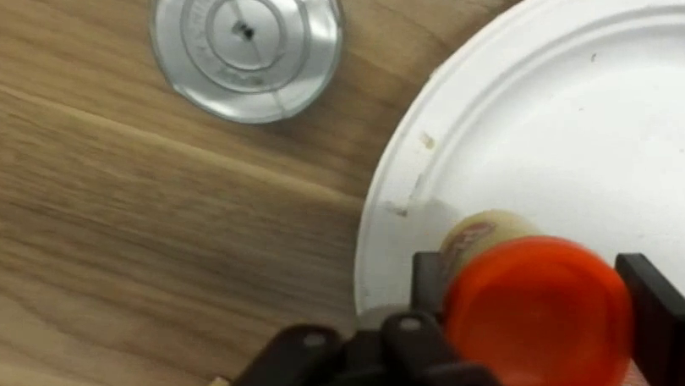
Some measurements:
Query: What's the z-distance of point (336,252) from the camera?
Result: 23.7cm
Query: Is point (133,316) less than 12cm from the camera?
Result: nope
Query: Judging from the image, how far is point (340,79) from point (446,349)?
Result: 12.7cm
